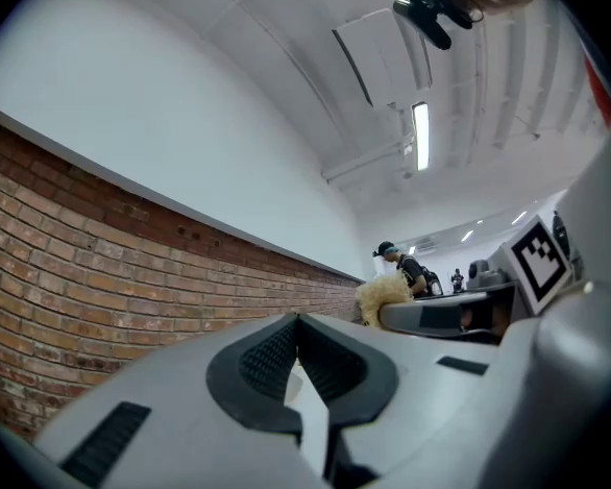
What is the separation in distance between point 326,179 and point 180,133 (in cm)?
208.8

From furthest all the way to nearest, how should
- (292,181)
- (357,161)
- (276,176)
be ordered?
(357,161), (292,181), (276,176)

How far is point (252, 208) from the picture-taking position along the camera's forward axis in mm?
865

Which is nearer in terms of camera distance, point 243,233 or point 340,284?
point 243,233

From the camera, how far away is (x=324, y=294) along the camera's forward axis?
172.3 cm

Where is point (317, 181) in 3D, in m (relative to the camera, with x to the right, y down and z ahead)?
(0.162, -0.816, 1.962)

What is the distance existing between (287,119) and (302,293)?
206.2 centimetres

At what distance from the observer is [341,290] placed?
7.263 feet

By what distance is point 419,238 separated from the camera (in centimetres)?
307.6

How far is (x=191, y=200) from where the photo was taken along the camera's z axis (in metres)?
0.55

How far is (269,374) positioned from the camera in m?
0.07

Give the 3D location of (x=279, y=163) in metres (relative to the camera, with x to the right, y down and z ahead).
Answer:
(-0.216, -0.704, 1.249)

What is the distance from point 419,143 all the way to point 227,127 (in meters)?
2.37

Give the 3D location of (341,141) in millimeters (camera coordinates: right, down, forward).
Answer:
(558, -1541, 2075)

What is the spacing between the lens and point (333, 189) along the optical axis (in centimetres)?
254.1

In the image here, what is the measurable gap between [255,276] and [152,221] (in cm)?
64.1

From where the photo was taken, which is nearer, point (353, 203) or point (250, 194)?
point (250, 194)

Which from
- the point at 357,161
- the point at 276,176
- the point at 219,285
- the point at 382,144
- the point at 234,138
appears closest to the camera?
the point at 219,285

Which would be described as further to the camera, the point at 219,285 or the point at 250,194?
the point at 250,194

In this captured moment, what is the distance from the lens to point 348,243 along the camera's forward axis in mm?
2556

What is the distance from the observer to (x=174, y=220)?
58.4 centimetres

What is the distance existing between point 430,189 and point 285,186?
359.4cm

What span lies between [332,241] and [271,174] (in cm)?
107.8
